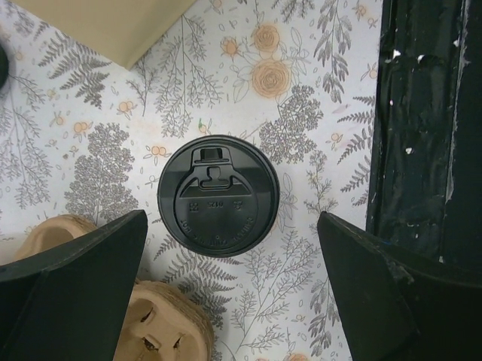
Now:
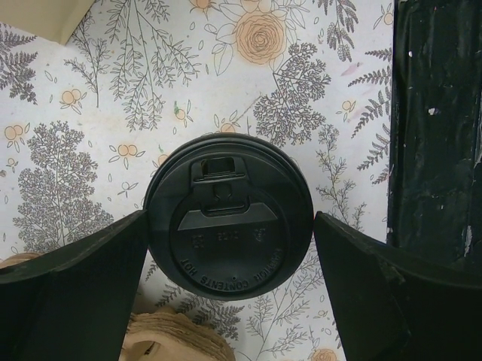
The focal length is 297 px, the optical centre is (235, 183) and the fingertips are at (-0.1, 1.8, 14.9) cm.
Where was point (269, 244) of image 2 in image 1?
[244, 214]
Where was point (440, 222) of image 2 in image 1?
[415, 249]
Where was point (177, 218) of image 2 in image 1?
[180, 189]
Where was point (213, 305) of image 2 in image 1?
[205, 292]
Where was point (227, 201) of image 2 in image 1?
[217, 180]
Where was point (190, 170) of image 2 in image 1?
[192, 154]
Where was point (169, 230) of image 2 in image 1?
[175, 197]
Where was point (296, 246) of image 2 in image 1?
[264, 218]
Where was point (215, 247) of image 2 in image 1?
[205, 212]
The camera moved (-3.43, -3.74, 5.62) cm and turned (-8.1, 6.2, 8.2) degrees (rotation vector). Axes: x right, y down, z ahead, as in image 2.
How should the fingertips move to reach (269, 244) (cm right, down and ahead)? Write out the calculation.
Match in image 1: (244, 214)
Lens distortion: small
With the camera's turn undone = (244, 214) rotated by (8.1, -6.2, -8.2) degrees = (213, 173)
Shift in y = 173 − 244 = -71 px
Pixels from centre = 173 − 183 = -10 px
Depth = (focal length × move down − pixels from centre × move ahead) ÷ shift = (297 × (-3.74) − (-10) × 5.62) ÷ (-71) = (-1110.78 − (-56.2)) ÷ (-71) = -1054.58 ÷ (-71) = 14.9 cm
Right of the camera = (x − centre x) × depth ÷ focal length = (269 − 235) × 14.9 ÷ 297 = 1.7 cm
Down from the camera = (y − centre y) × depth ÷ focal length = (244 − 183) × 14.9 ÷ 297 = 3.1 cm
Offset = (right, down, depth) − fingertips = (1.7, 3.1, 14.9) − (-0.1, 1.8, 14.9) = (1.8, 1.3, 0.0) cm
Between the fingers? yes
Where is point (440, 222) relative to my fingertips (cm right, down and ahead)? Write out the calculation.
Match in image 1: (415, 249)
Lens distortion: small
With the camera's turn undone = (415, 249) rotated by (8.1, -6.2, -8.2) degrees = (375, 182)
Shift in x = 375 − 440 = -65 px
Pixels from centre = 375 − 235 = 140 px
Depth = (focal length × move right − pixels from centre × move ahead) ÷ shift = (297 × (-3.43) − 140 × 5.62) ÷ (-65) = (-1018.71 − 786.8) ÷ (-65) = -1805.51 ÷ (-65) = 27.8 cm
Right of the camera ≈ 19.6 cm
Down from the camera ≈ 3.7 cm
Offset = (right, down, depth) − fingertips = (19.6, 3.7, 27.8) − (-0.1, 1.8, 14.9) = (19.7, 1.9, 12.9) cm
Between the fingers? no
